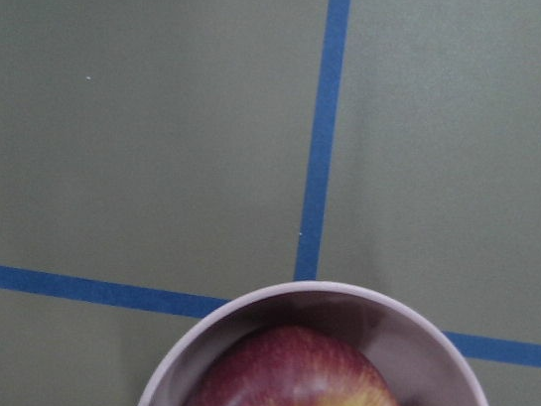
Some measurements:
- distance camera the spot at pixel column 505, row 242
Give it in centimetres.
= 21.5
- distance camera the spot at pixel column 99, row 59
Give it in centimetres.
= 21.9
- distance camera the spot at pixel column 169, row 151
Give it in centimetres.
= 21.6
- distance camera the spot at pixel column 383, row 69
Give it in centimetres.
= 22.1
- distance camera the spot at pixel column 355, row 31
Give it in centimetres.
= 22.3
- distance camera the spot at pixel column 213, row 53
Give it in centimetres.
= 22.0
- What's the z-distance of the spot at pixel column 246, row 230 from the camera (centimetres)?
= 21.3
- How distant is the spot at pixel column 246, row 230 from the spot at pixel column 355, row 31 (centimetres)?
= 10.9
